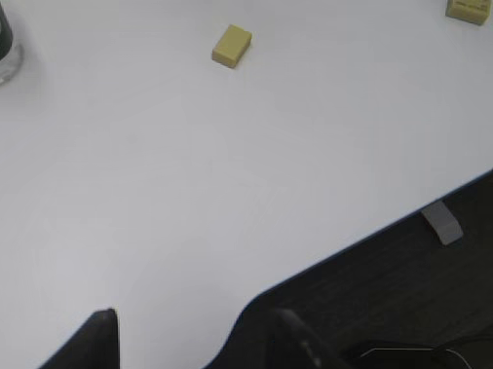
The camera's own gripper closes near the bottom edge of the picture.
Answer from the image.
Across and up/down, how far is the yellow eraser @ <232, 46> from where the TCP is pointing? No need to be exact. Move 36 millimetres to the right and 66 millimetres up.
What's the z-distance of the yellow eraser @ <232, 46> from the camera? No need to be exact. About 385 millimetres.
